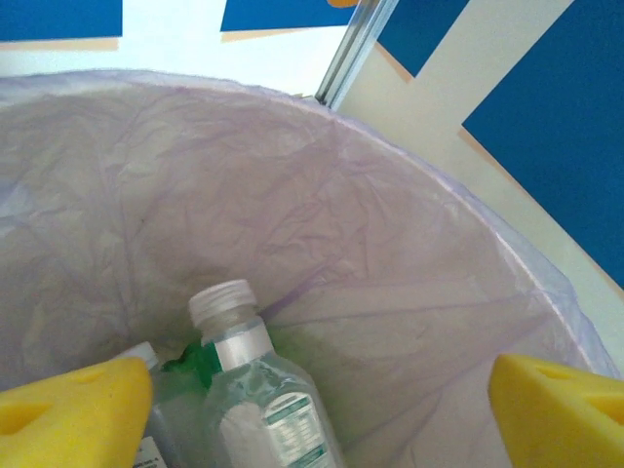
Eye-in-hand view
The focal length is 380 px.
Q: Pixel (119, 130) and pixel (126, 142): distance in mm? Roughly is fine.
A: 9
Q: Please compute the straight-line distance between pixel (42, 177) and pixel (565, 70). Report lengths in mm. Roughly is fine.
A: 582
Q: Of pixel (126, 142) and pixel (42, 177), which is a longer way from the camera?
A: pixel (126, 142)
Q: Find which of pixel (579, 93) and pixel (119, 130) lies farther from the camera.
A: pixel (579, 93)
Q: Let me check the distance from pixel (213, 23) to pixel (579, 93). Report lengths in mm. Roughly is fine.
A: 472
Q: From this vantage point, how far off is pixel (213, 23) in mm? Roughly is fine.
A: 469
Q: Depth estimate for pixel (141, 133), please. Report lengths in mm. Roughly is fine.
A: 164
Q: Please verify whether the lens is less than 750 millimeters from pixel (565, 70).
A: Yes.
